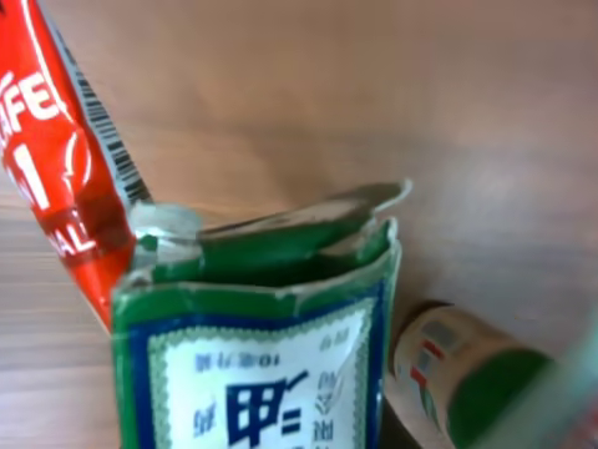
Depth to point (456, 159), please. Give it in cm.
Approx. 24.6 cm.

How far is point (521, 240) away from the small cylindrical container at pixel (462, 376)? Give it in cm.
Approx. 10.8 cm.

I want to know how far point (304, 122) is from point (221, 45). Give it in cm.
Approx. 5.8 cm.

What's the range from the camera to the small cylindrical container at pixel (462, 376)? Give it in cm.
Approx. 20.9 cm.

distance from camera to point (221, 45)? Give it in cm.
Approx. 20.2 cm.

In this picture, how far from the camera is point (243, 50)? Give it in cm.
Approx. 20.5 cm.

